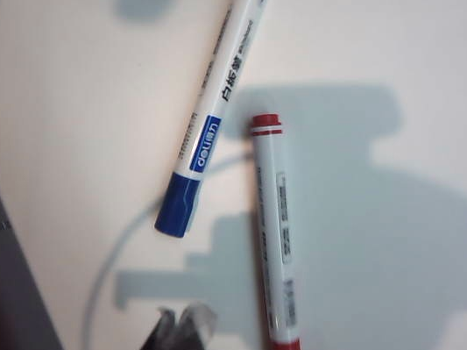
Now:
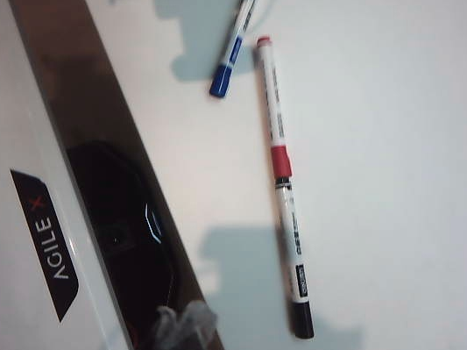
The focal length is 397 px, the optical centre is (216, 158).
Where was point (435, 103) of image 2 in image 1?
out of view
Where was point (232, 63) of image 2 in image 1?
[199, 174]
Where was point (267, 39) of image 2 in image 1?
[270, 126]
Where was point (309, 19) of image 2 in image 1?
[366, 69]
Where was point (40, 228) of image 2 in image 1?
out of view
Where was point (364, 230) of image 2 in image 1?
out of view
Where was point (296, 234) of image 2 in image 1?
out of view
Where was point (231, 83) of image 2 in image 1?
[201, 205]
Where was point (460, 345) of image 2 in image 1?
out of view
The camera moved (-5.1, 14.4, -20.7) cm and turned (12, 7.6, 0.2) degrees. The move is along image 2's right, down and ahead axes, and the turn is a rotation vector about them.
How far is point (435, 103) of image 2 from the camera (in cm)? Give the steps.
In image 1: out of view, so can't triangulate
Depth: about 40.7 cm
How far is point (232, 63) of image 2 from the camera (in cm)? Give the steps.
In image 1: (199, 174)
Lens distortion: small
With the camera's turn undone = (199, 174) rotated by (-12, -7.6, -0.2) degrees = (144, 260)
Parallax in y = 260 - 63 = 197 px
Pixels from centre = 260 - 158 = 102 px
Depth = (focal length * move down - pixels from centre * move ahead) / parallax = (397 * 14.4 - 102 * (-20.7)) / 197 = (5716.8 - (-2111.4)) / 197 = 7828.2 / 197 = 39.7 cm
